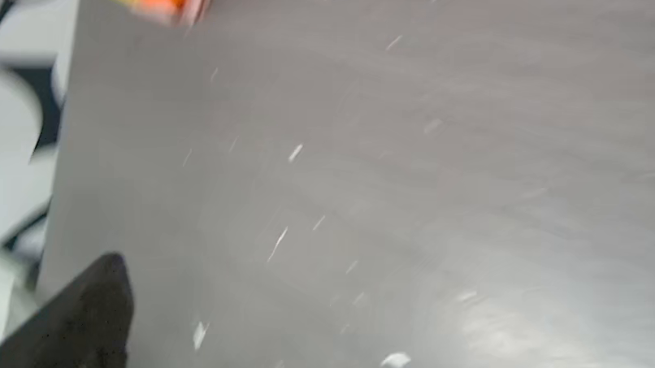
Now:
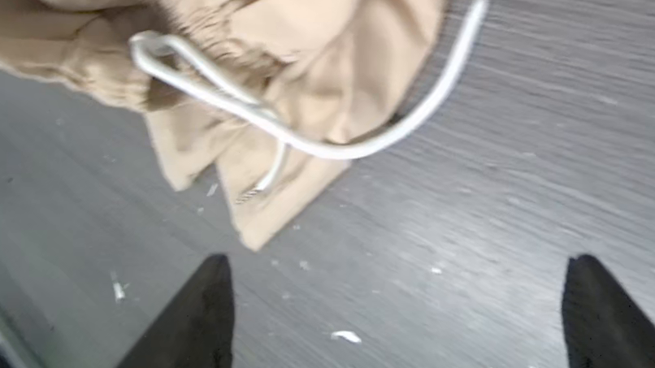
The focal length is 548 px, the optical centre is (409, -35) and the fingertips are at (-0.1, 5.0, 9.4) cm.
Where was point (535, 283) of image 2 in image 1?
[549, 300]
